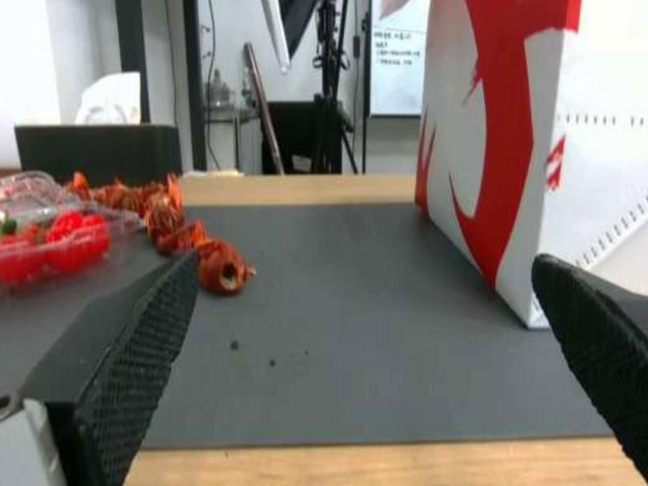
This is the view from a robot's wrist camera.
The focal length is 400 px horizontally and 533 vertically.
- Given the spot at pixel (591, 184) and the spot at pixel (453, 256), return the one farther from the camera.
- the spot at pixel (453, 256)
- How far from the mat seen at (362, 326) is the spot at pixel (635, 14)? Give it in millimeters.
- 198 mm
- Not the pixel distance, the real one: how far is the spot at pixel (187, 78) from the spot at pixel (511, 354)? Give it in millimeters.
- 1302 mm
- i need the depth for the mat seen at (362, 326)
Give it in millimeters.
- 255 mm
